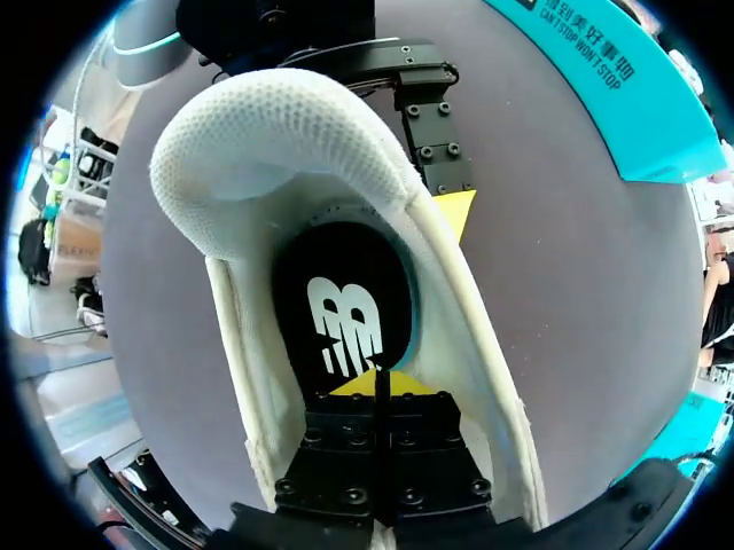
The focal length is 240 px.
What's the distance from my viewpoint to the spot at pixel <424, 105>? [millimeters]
81 millimeters.

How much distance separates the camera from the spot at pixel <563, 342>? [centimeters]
13.4 centimeters.

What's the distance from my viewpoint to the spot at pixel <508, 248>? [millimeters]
137 millimeters.

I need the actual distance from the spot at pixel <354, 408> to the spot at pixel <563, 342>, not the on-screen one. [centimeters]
15.0 centimeters.

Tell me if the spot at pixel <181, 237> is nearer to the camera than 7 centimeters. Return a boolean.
False

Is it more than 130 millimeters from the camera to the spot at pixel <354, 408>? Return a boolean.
False

